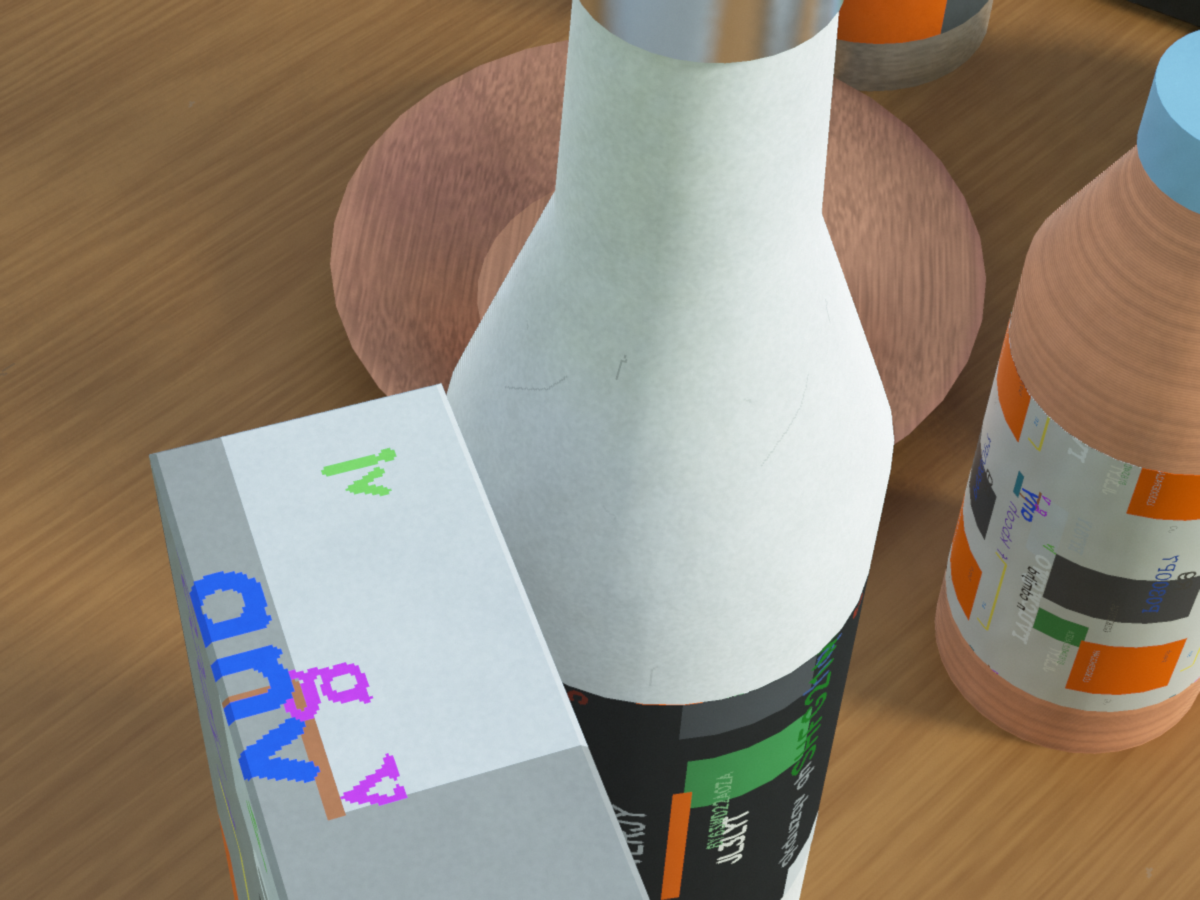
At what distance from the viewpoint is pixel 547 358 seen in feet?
0.904

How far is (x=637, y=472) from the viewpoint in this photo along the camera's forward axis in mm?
276

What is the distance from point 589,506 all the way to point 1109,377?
11.5 centimetres

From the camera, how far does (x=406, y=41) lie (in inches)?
21.90

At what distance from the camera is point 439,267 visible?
0.497m

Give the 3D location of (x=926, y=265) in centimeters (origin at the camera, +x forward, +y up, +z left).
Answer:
(49.5, 4.0, -7.1)

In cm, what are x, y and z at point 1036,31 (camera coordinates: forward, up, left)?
(56.6, 10.4, -10.8)

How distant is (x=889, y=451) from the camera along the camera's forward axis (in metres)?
0.301

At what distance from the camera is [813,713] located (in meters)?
0.324

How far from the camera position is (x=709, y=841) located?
335 mm

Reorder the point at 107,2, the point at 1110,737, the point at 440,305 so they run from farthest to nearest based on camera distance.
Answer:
the point at 107,2
the point at 440,305
the point at 1110,737

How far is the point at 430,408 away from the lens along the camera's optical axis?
264 mm

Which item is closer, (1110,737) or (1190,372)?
(1190,372)

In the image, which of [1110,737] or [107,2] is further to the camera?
[107,2]

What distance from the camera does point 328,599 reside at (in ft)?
0.811

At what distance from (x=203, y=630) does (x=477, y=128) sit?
28.9 centimetres

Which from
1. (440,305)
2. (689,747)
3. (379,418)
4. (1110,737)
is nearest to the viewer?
(379,418)

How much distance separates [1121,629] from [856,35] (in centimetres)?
18.9

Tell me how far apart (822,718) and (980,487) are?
93 millimetres

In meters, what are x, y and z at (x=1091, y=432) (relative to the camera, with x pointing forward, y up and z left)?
(0.369, 0.003, -0.079)

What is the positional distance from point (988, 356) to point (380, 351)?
13.3cm

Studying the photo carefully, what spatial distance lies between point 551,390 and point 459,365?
0.031m

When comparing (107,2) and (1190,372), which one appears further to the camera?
(107,2)
